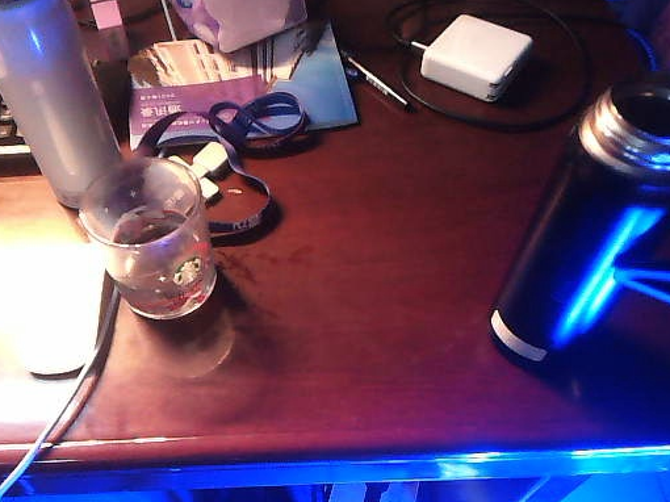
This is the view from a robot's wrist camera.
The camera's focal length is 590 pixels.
**Measure the straight-line distance from the lanyard at (245, 134) to the white bottle at (38, 87).
[1] 11.3 cm [2] 18.7 cm**
2

**Is the white adapter's width bigger than 3 cm?
[1] Yes [2] No**
1

**Compute the depth of the white adapter in camera coordinates.
[1] 111.8 cm [2] 443.3 cm [3] 56.1 cm [4] 222.6 cm**
3

**For the lanyard and the white bottle, which is farther from the camera?
[1] the lanyard [2] the white bottle**
1

